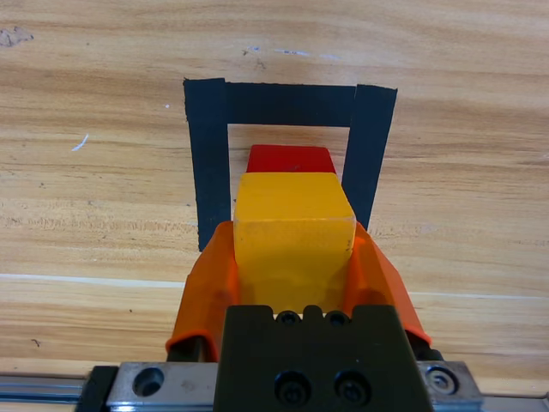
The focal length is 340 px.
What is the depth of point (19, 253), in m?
0.217
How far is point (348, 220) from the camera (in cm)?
10.9
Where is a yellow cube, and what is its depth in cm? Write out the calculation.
Position in the image: (294, 218)
Endpoints: (234, 242), (352, 242)
Size in the image = 352 - 234 = 118 px
Real size ~ 3.9 cm
Distance from the camera = focal length * real size / size in the image = 340 * 3.9 / 118 = 11.2 cm
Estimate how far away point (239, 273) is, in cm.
11.8
